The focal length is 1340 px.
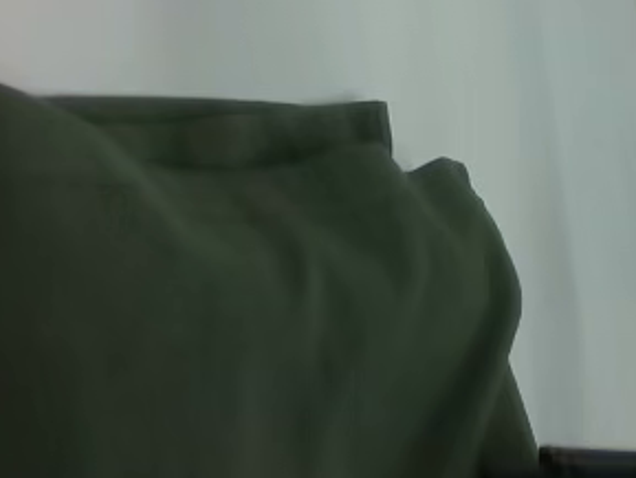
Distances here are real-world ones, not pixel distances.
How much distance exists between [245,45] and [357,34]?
86 millimetres

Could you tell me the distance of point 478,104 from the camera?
0.573 meters

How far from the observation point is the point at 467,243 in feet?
1.577

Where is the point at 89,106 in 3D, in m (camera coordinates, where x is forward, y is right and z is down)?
(0.310, -0.053, -0.030)

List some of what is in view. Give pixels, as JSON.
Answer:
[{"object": "cloth", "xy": [227, 417]}]

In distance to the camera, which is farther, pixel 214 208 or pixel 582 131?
pixel 582 131

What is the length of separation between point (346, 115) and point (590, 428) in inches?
10.53

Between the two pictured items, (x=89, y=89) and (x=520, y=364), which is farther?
(x=520, y=364)

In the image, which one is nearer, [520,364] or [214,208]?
[214,208]

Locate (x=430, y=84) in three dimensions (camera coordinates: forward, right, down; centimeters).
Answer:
(52.3, 4.4, -6.1)

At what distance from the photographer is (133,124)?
12.76 inches

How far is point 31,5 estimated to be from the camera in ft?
0.984

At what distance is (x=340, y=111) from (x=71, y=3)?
5.20 inches

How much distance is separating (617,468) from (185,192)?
0.581ft

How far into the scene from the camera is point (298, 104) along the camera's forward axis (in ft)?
1.330

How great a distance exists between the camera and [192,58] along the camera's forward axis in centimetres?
35.9

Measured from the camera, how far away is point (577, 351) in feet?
2.105

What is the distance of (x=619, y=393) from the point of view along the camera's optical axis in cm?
69.4
